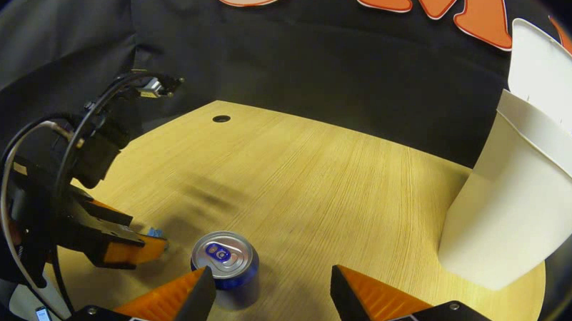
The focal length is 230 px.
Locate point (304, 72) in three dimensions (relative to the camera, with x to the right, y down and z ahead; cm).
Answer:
(5.1, -26.1, 55.8)

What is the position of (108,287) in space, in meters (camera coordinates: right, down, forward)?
(-0.250, 0.201, 0.202)

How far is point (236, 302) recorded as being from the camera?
7.55 inches

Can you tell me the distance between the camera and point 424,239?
1.046 feet

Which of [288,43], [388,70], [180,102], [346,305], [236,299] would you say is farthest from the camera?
[180,102]

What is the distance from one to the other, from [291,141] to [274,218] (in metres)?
0.262

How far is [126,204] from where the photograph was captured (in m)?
0.352

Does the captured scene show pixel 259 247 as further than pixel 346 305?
Yes

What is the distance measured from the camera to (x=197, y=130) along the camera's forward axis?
592 mm

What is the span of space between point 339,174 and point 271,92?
1.176 feet

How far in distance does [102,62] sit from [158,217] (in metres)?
0.743

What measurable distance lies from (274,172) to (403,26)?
454mm

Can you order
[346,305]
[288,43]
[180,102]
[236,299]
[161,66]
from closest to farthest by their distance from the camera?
[346,305] < [236,299] < [288,43] < [161,66] < [180,102]

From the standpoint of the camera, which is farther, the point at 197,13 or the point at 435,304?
the point at 197,13

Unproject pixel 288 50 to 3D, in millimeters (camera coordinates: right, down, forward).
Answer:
(12, -318, 523)

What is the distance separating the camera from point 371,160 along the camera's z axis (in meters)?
0.512

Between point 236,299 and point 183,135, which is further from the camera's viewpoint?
point 183,135

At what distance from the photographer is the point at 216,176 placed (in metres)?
0.432

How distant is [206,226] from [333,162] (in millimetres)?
302

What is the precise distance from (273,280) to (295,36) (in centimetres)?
56.6

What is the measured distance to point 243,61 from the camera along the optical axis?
0.606 meters

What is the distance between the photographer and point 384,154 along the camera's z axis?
1.763 ft

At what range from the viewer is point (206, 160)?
47.9 cm
